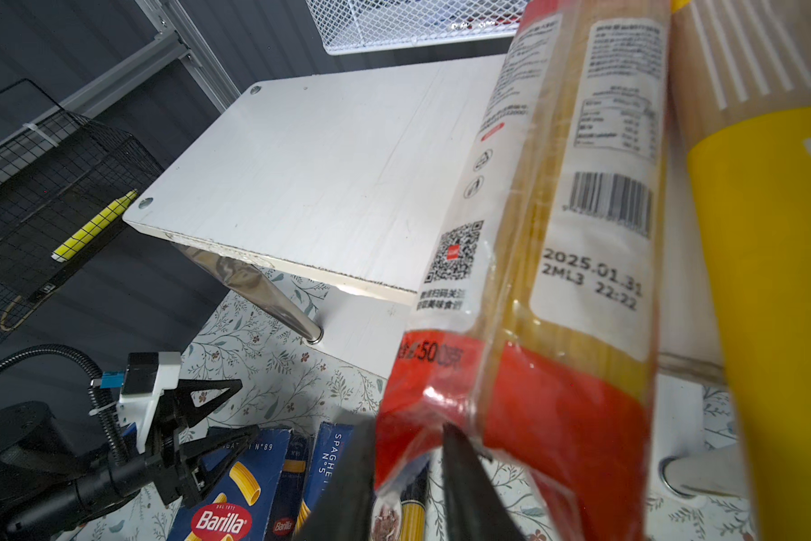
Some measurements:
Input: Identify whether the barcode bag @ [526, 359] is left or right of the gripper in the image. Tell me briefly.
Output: I'm going with right.
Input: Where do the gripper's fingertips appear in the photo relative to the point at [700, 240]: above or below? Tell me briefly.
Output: The gripper's fingertips appear below the point at [700, 240] in the photo.
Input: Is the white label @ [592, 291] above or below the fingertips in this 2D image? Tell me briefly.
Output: In the 2D image, the white label @ [592, 291] is above the fingertips.
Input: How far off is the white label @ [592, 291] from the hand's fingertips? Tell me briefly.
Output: I estimate 68 mm.
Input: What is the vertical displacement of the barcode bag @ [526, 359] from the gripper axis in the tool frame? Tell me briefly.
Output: Moving 31 mm up aligns it.
